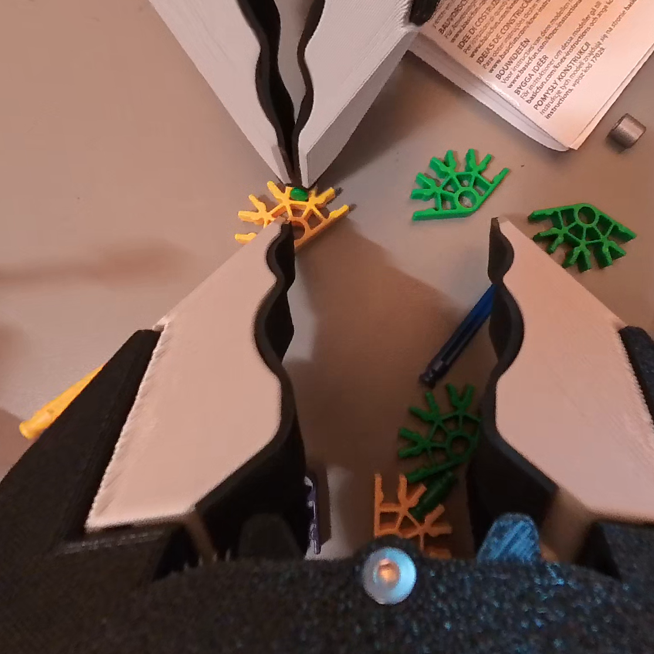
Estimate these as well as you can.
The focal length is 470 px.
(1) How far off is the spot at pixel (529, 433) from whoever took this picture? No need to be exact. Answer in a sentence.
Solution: The spot at pixel (529, 433) sits about 7 cm away.
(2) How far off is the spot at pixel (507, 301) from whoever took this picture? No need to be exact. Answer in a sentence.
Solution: The spot at pixel (507, 301) sits about 10 cm away.
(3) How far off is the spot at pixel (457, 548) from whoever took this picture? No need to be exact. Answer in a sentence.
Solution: The spot at pixel (457, 548) sits about 15 cm away.
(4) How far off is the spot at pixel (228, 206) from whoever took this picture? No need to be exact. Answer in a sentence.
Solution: The spot at pixel (228, 206) sits about 16 cm away.
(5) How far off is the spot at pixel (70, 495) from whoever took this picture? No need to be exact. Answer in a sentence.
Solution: The spot at pixel (70, 495) sits about 7 cm away.
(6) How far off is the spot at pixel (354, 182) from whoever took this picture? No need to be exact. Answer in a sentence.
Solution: The spot at pixel (354, 182) sits about 16 cm away.
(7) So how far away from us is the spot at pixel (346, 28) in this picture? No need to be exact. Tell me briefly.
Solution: About 10 cm.
